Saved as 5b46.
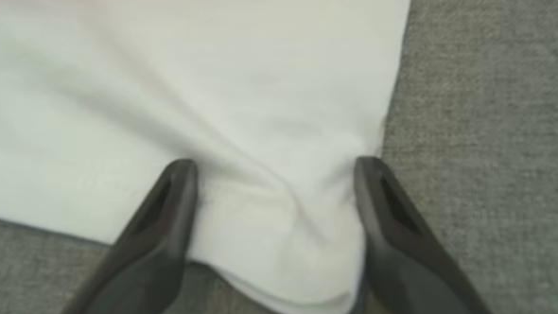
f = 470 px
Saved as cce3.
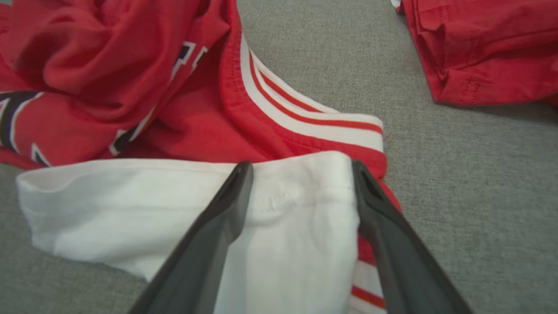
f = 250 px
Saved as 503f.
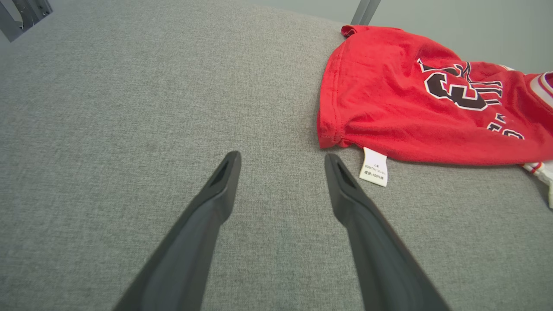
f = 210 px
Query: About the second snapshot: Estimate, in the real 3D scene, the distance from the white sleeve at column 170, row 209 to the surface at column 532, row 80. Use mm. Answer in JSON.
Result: {"estimate_mm": 187}
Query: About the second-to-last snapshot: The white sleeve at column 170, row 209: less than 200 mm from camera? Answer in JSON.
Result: {"estimate": true}
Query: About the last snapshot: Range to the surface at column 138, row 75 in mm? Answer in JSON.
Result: {"estimate_mm": 192}
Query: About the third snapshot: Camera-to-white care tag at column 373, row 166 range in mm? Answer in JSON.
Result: {"estimate_mm": 180}
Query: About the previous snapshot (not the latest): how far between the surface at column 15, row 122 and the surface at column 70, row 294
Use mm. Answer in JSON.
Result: {"estimate_mm": 79}
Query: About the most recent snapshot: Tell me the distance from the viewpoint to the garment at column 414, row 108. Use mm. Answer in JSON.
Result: {"estimate_mm": 228}
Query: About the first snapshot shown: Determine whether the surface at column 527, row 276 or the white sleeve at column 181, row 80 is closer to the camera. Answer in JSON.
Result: {"estimate": "surface at column 527, row 276"}
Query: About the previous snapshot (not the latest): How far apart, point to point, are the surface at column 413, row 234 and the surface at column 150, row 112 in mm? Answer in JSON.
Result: {"estimate_mm": 105}
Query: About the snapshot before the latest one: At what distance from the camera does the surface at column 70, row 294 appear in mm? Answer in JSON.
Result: {"estimate_mm": 109}
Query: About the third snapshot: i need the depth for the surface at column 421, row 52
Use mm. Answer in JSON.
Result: {"estimate_mm": 279}
